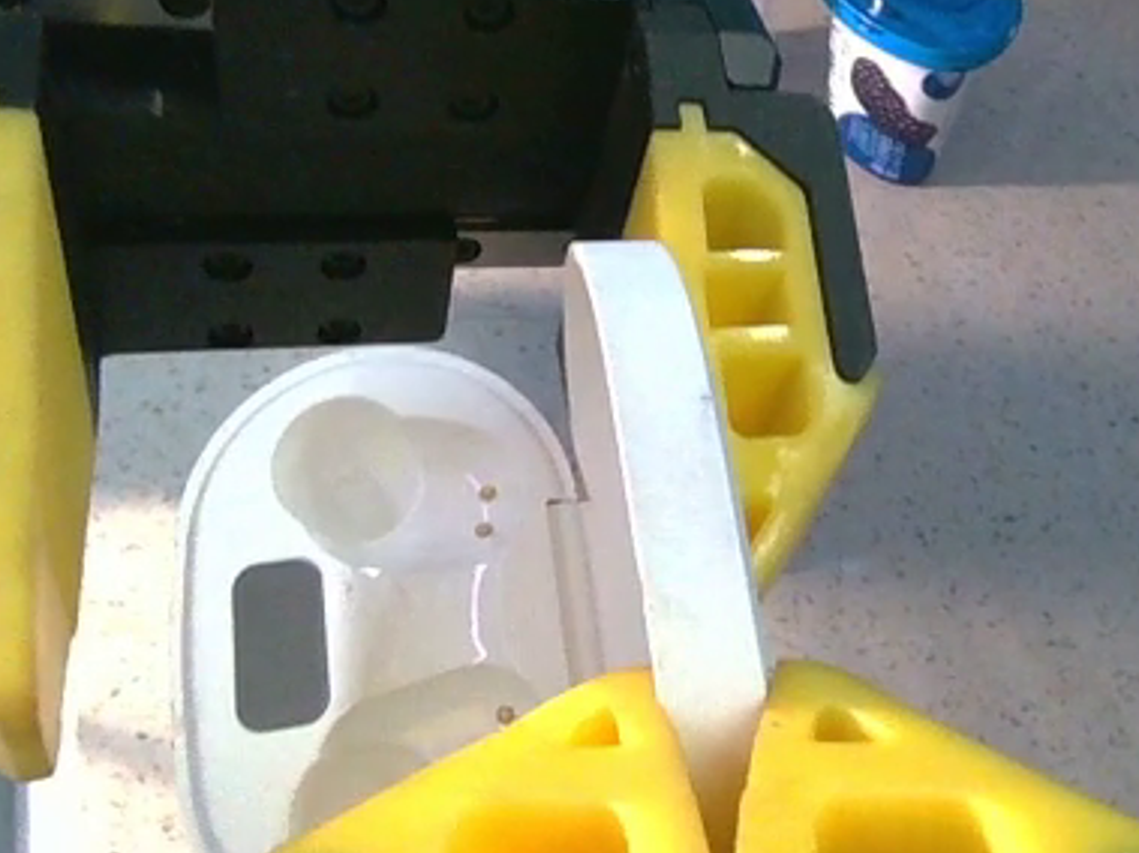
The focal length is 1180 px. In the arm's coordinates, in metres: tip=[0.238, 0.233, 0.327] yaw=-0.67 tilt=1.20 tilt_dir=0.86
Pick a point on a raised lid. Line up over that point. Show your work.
Raised lid: at (668, 455)
Going straight down, the gripper lands at: (725, 737)
Gap right in the image ≈ -0.006 m
Gap up in the image ≈ 0.016 m
Image right, in the arm's axes = (cos(yaw), sin(yaw)) = (cos(-0.67), sin(-0.67)) = (0.784, -0.621)
Image up, in the arm's axes = (-sin(yaw), cos(yaw)) = (0.621, 0.784)
Move = gap right · image right + gap up · image up = -0.006 · (0.784, -0.621) + 0.016 · (0.621, 0.784) = (0.005, 0.016) m
New position = tip + move = (0.238, 0.233) + (0.005, 0.016) = (0.243, 0.249) m
Length of the move = √(0.005² + 0.016²) = 0.017 m
Lined up before moving (within 0.02 m)? 0.017 < 0.02, so yes
